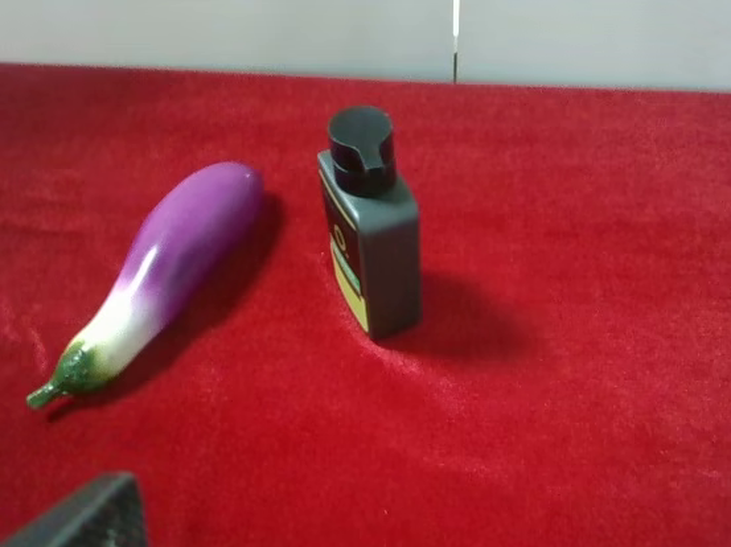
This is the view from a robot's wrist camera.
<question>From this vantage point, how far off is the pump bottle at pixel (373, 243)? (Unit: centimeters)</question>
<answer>That's 38.6 centimeters.</answer>
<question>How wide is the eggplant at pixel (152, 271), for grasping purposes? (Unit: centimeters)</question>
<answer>Around 3.9 centimeters across.</answer>
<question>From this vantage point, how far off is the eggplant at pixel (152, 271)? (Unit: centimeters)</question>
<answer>Looks like 44.3 centimeters.</answer>
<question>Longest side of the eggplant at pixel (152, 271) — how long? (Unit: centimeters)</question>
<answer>17.8 centimeters, roughly.</answer>
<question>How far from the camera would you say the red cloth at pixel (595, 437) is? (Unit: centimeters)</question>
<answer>41.5 centimeters, roughly.</answer>
